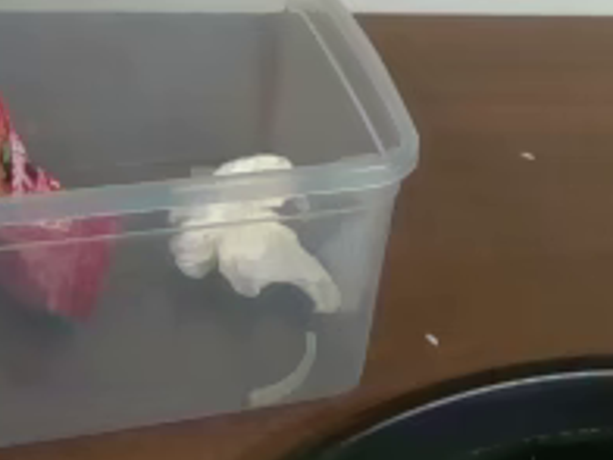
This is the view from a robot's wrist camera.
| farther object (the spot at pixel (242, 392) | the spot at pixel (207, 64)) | the spot at pixel (207, 64) |
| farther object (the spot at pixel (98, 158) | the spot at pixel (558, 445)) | the spot at pixel (98, 158) |
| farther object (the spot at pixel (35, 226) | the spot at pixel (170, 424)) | the spot at pixel (170, 424) |
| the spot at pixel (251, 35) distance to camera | 43.6 cm |
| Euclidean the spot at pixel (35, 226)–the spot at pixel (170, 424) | 9.8 cm |
